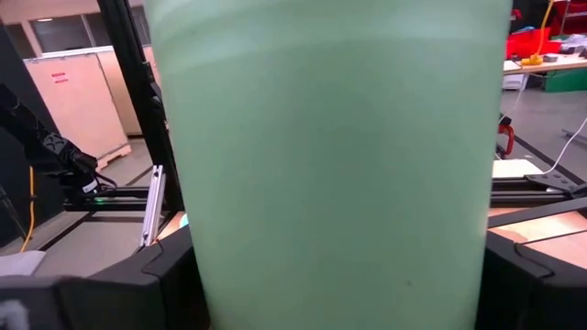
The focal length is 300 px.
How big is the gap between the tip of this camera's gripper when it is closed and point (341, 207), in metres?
0.062

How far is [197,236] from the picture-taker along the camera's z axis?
6.5 cm

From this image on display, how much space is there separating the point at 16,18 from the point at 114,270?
4803 millimetres

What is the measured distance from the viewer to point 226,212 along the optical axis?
0.055 meters

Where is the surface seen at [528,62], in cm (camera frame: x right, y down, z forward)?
(145.5, -63.8, 181.8)

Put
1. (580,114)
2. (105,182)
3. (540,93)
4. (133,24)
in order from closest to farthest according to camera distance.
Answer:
(133,24), (105,182), (580,114), (540,93)

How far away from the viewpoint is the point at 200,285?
0.072 metres

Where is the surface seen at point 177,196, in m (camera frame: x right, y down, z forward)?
(-0.240, 0.064, 0.604)

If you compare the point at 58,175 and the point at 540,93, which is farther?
the point at 540,93

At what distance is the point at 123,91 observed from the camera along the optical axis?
3.400 metres

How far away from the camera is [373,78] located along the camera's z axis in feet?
0.144

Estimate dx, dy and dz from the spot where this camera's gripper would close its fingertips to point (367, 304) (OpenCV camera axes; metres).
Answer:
(0.003, 0.007, -0.056)

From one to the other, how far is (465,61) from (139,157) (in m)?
3.709

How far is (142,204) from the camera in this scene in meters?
0.631

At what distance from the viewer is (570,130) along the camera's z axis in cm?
262.7

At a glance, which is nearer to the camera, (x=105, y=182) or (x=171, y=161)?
(x=171, y=161)

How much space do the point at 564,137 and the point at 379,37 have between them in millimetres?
3396

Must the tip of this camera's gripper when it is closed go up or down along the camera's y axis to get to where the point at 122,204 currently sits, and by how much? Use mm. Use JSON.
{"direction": "down", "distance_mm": 68}

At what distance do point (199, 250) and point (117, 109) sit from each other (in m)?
3.960

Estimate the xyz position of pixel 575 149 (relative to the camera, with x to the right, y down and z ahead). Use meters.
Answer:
(2.223, -0.123, 2.318)

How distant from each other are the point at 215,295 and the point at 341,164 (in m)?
0.042

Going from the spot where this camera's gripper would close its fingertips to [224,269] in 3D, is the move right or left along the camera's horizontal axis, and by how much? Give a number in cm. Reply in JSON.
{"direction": "left", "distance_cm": 2.5}

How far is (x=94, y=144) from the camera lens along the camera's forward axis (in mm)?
2949

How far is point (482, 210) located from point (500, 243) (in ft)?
0.069

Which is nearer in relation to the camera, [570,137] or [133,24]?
[133,24]

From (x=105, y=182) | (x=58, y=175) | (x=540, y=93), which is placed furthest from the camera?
(x=540, y=93)

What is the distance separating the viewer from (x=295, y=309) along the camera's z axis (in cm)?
5.5
